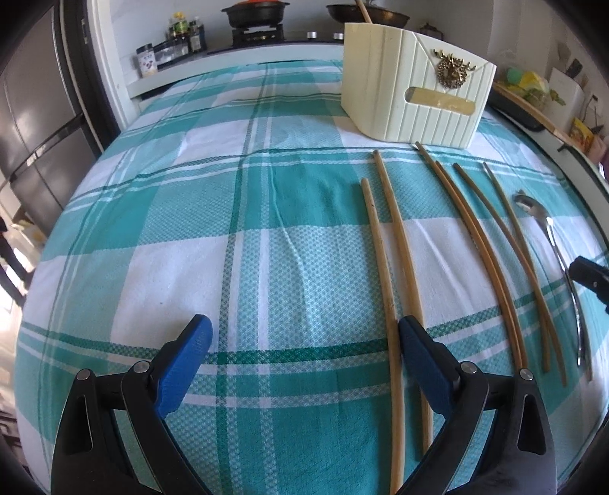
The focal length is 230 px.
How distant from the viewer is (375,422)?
0.274 ft

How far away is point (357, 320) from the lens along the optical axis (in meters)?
0.114

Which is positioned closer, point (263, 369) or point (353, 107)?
point (263, 369)

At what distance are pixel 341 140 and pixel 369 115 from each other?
1.60 inches

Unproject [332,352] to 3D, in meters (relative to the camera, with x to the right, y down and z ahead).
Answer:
(0.014, 0.048, 0.105)

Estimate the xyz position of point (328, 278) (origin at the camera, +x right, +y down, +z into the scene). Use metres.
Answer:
(0.014, 0.014, 0.128)

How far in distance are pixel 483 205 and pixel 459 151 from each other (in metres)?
0.098

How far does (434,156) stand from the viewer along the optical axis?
20.3 cm

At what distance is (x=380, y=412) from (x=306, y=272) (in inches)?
3.29

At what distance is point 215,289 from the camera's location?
0.125m

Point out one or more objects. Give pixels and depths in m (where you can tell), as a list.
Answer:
- teal checked cloth (228,228): 0.150 m
- metal spoon (560,259)
- cream ribbed holder (414,83): 0.159 m

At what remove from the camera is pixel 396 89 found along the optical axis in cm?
16.7

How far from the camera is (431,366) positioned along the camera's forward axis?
0.072m

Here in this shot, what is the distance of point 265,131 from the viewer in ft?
0.742

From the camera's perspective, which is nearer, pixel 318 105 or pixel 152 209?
pixel 152 209

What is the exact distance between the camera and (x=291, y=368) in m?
0.101

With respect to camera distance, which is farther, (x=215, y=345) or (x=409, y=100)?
(x=409, y=100)

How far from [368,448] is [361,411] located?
20 millimetres
